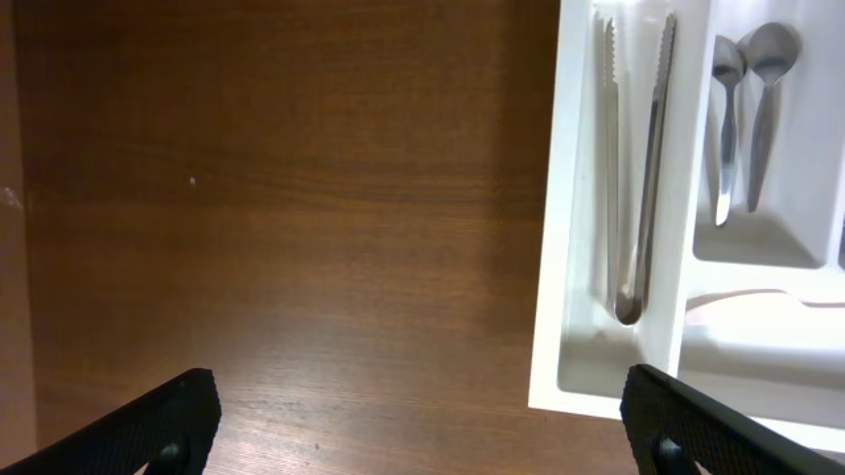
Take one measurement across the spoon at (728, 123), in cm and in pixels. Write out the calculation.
Physical size ~ 12.0 cm
Endpoints: (728, 40), (728, 207)
Apparent size = 207 - 40 = 167 px
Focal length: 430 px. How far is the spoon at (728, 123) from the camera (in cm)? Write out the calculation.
Distance from the camera = focal length * physical size / apparent size = 430 * 12.0 / 167 = 30.9 cm
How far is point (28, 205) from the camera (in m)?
0.457
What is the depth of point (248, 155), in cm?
39.7
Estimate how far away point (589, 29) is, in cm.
32.4
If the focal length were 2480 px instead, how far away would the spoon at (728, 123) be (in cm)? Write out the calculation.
Distance from the camera = focal length * physical size / apparent size = 2480 * 12.0 / 167 = 178.2 cm
